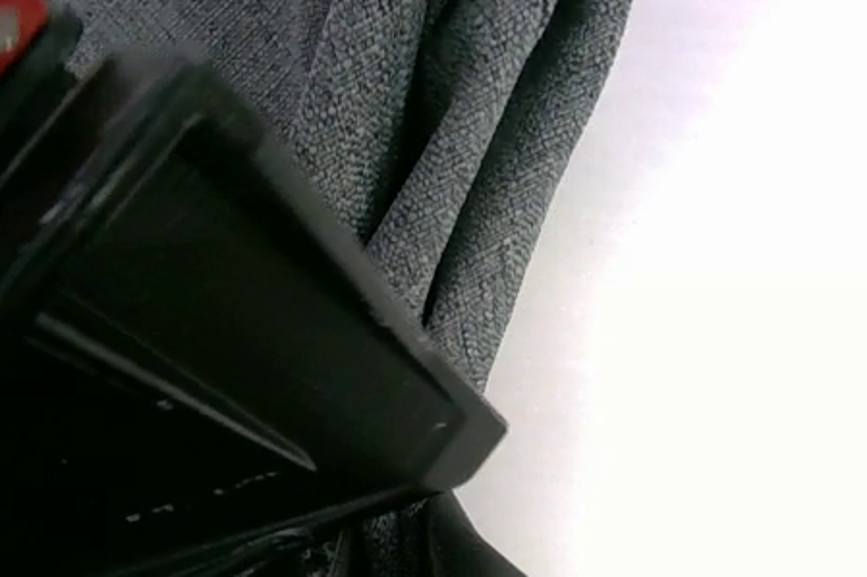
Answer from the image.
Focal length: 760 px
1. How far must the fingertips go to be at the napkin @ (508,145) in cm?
6.9
